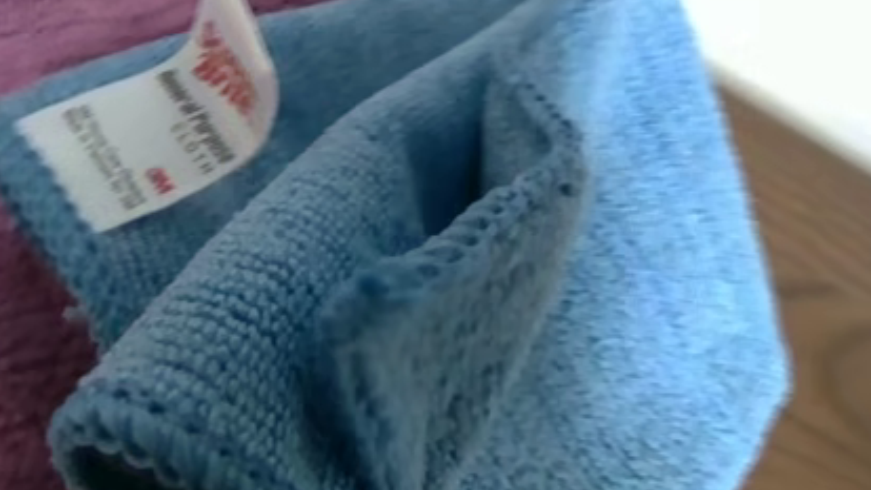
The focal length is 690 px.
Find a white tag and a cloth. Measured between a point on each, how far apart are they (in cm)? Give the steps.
White tag: pixel (137, 141), depth ≈ 11.5 cm
Cloth: pixel (442, 318), depth ≈ 8.9 cm
Difference across the image ≈ 5.6 cm
Depth difference = 11.5 - 8.9 = 2.6 cm
Straight-line distance = sqrt(difference across the image^2 + depth difference^2) = sqrt(5.6^2 + 2.6^2) = 6.2 cm
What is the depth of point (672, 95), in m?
0.14
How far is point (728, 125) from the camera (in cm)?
31.3
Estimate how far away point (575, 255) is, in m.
0.13
